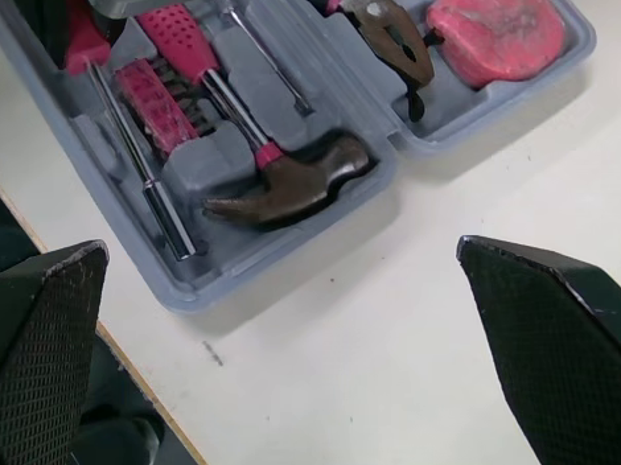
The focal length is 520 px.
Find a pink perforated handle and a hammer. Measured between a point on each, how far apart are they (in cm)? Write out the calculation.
Pink perforated handle: pixel (172, 28), depth ≈ 23.8 cm
Hammer: pixel (300, 188), depth ≈ 22.2 cm
Difference in the image plane ≈ 9.4 cm
Depth difference = 23.8 − 22.2 = 1.6 cm
Total distance = √(difference in the image plane² + depth difference²) = √(9.4² + 1.6²) = 9.5 cm
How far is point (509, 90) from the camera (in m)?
0.241
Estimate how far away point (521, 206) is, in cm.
24.1
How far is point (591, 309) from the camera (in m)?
0.067
